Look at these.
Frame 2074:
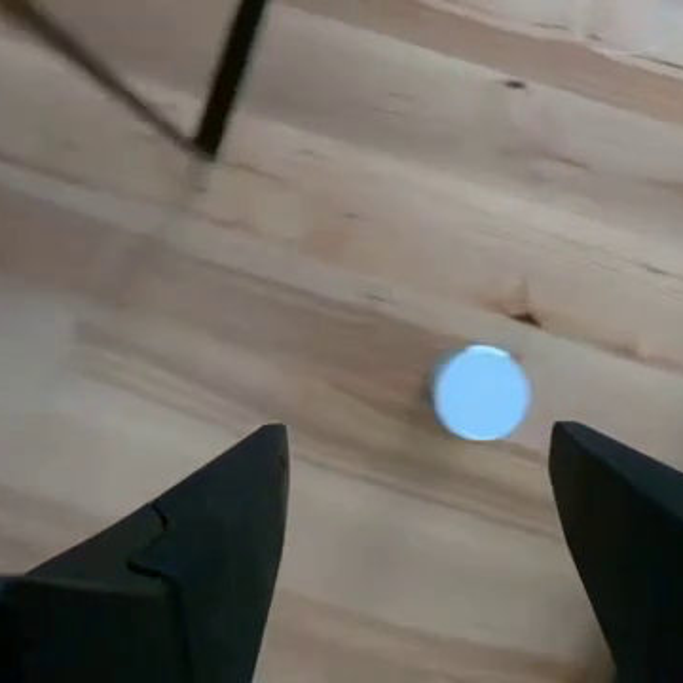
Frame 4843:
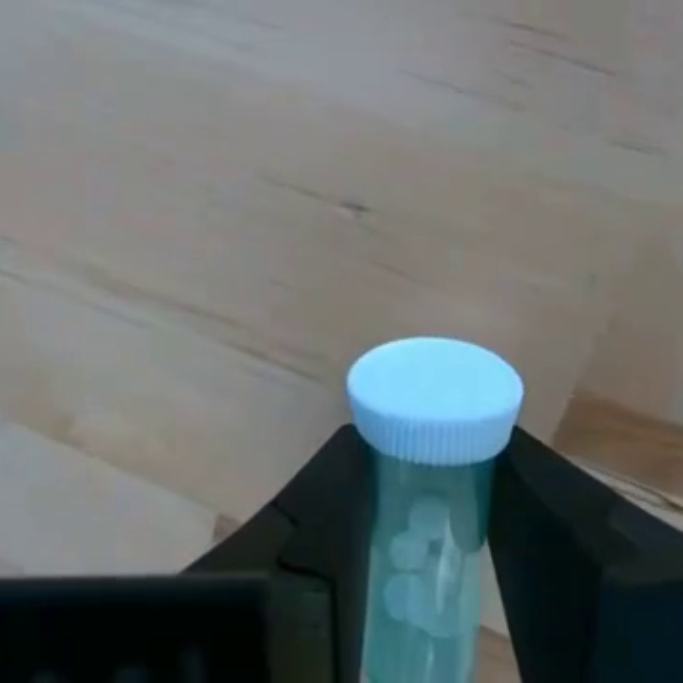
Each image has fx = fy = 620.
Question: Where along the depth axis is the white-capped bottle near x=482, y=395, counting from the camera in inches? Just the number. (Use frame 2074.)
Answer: 7.1

